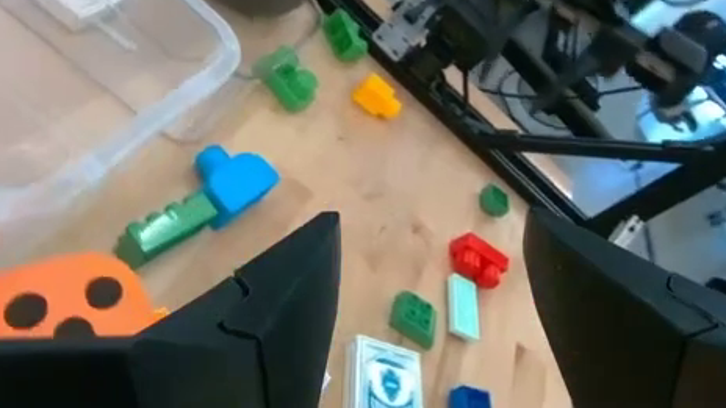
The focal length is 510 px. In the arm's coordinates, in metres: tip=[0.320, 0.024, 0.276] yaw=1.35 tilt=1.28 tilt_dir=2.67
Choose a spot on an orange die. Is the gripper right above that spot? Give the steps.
Orange die: at (52, 297)
Spot straight below the gripper: below the image
Gap right in the image: about -0.050 m
Gap up in the image: about 0.055 m
Image right, in the arm's axes = (cos(yaw), sin(yaw)) = (cos(1.35), sin(1.35)) = (0.219, 0.976)
Image up, in the arm's axes = (-sin(yaw), cos(yaw)) = (-0.976, 0.219)
Move = gap right * image right + gap up * image up = -0.050 * (0.219, 0.976) + 0.055 * (-0.976, 0.219) = (-0.065, -0.037) m
Goal = tip + move = (0.320, 0.024) + (-0.065, -0.037) = (0.255, -0.013) m
Length of the move = sqrt((-0.065)^2 + (-0.037)^2) = 0.075 m
Lined up (within 0.02 m)? 0.075 >= 0.02, so no
